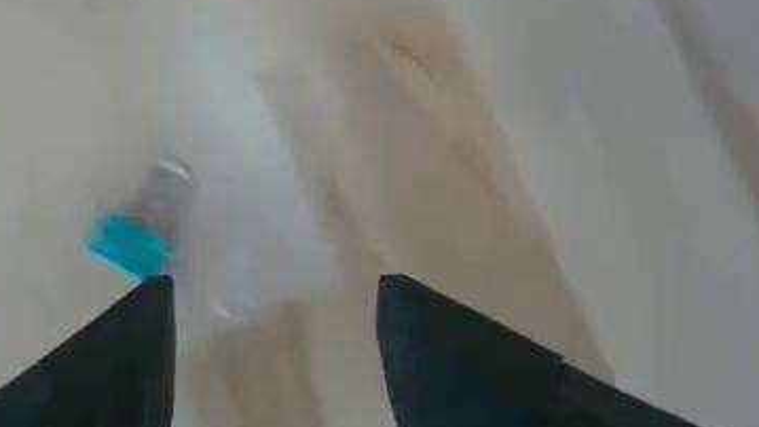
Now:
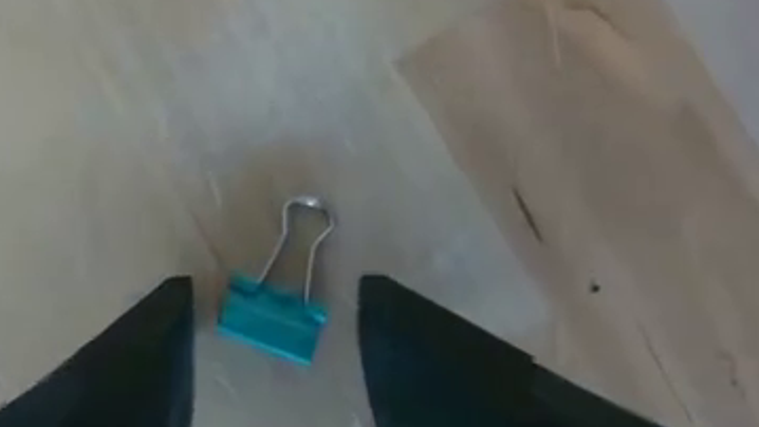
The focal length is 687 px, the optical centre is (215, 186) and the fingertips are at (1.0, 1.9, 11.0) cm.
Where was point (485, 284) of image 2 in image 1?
[293, 243]
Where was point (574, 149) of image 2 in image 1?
[380, 159]
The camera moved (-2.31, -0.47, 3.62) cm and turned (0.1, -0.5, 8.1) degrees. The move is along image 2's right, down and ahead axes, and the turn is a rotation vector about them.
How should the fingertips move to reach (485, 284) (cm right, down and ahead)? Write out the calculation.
Match in image 1: (293, 243)
Lens distortion: small
With the camera's turn undone = (293, 243) rotated by (-0.1, 0.5, -8.1) degrees = (306, 232)
Disparity in x = 306 - 485 = -179 px
Pixels from centre = 306 - 215 = 91 px
Depth = (focal length · move right - pixels from centre · move ahead) / disparity = (687 · (-2.31) - 91 · 3.62) / (-179) = (-1586.97 - 329.42) / (-179) = -1916.39 / (-179) = 10.7 cm
Right of the camera = (x - centre x) · depth / focal length = (485 - 215) · 10.7 / 687 = 4.2 cm
Down from the camera = (y - centre y) · depth / focal length = (284 - 186) · 10.7 / 687 = 1.5 cm
Offset = (right, down, depth) - fingertips = (4.2, 1.5, 10.7) - (1.0, 1.9, 11.0) = (3.2, -0.4, -0.3) cm
Between the fingers? maybe
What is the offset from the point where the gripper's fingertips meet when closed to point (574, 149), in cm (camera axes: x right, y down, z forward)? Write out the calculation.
Match in image 1: (380, 159)
Lens distortion: small
With the camera's turn undone = (380, 159) rotated by (-0.1, 0.5, -8.1) degrees = (381, 137)
Disparity in x = 381 - 574 = -193 px
Pixels from centre = 381 - 215 = 166 px
Depth = (focal length · move right - pixels from centre · move ahead) / disparity = (687 · (-2.31) - 166 · 3.62) / (-193) = (-1586.97 - 600.92) / (-193) = -2187.89 / (-193) = 11.3 cm
Right of the camera = (x - centre x) · depth / focal length = (574 - 215) · 11.3 / 687 = 5.9 cm
Down from the camera = (y - centre y) · depth / focal length = (149 - 186) · 11.3 / 687 = -0.6 cm
Offset = (right, down, depth) - fingertips = (5.9, -0.6, 11.3) - (1.0, 1.9, 11.0) = (4.9, -2.5, 0.3) cm
Between the fingers? no
